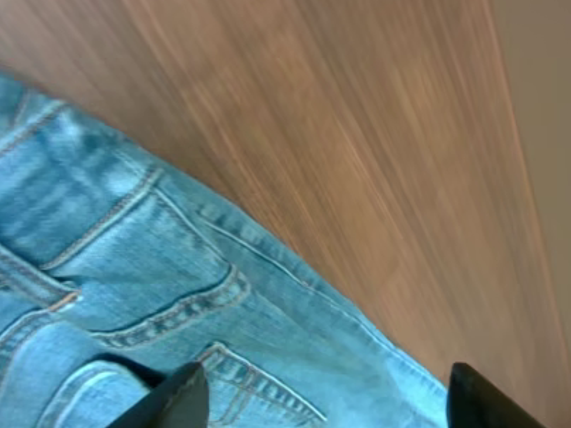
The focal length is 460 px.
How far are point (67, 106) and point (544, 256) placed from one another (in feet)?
2.127

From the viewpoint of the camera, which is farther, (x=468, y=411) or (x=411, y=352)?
(x=411, y=352)

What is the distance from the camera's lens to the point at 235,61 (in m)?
0.294

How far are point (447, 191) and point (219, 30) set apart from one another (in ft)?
0.936

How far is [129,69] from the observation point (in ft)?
0.837

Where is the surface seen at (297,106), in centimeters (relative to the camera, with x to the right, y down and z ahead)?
(1.0, -7.6, 32.9)

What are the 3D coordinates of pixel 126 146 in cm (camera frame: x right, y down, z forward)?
(-8.4, -3.6, 25.5)

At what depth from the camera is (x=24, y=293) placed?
223 millimetres

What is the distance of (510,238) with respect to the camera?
1.854ft

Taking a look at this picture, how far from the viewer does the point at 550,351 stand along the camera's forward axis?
2.278 ft

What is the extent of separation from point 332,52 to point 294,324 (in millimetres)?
205

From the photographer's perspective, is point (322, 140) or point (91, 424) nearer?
point (91, 424)

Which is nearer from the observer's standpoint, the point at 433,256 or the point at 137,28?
the point at 137,28

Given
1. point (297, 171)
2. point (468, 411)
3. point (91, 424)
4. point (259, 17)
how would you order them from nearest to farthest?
point (468, 411), point (91, 424), point (259, 17), point (297, 171)

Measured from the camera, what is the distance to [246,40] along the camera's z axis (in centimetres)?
29.8

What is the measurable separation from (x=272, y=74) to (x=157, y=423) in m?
0.273

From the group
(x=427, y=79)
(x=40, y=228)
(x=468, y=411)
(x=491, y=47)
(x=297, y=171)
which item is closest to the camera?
(x=468, y=411)

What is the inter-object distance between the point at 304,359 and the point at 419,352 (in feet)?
0.547

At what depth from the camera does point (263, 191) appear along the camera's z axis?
31.7 cm

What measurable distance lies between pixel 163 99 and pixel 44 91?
0.059 metres

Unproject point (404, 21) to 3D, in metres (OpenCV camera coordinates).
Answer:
(0.105, -0.168, 0.395)

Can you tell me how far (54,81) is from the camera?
23.4 centimetres

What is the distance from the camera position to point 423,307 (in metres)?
0.451
